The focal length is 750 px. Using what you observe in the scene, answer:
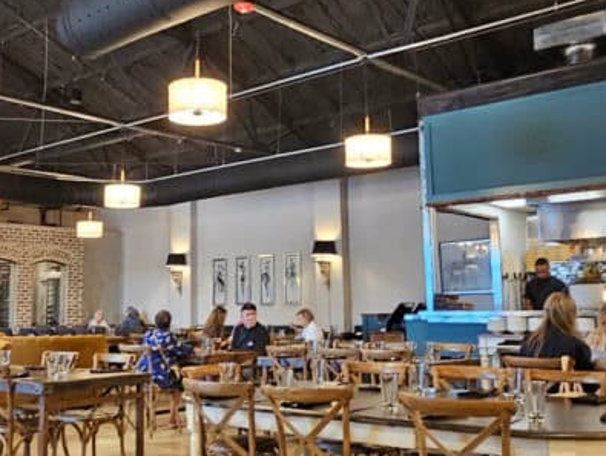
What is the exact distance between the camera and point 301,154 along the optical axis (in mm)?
11831

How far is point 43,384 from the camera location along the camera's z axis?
197 inches

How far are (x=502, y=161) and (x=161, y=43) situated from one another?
619 centimetres

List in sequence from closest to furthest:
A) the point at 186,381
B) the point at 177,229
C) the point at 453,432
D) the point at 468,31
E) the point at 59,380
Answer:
the point at 453,432 < the point at 186,381 < the point at 59,380 < the point at 468,31 < the point at 177,229

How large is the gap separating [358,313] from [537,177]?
21.0 ft

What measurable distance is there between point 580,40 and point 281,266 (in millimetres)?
8036

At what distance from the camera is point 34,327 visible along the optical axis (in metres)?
14.7

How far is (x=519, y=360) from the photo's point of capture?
15.8ft

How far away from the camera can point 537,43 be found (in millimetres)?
8255

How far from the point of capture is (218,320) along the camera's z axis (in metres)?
9.97

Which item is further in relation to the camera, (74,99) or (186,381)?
(74,99)

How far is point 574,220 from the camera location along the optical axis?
9.49 metres

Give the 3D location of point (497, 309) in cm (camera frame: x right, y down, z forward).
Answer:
(244, 102, 955)

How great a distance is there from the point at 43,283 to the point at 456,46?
11064mm

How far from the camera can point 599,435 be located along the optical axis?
2873 millimetres

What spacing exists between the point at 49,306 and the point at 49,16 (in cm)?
754

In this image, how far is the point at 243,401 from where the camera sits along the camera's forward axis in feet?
12.4

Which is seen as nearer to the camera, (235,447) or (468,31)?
(235,447)

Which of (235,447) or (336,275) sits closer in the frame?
(235,447)

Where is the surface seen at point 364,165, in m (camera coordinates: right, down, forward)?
(0.61, -0.63, 7.48)

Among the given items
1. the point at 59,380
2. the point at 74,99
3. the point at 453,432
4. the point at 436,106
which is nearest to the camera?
the point at 453,432

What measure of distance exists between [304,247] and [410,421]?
11246 millimetres

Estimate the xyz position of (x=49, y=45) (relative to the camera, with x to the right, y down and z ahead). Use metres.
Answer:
(-4.38, -3.16, 12.65)
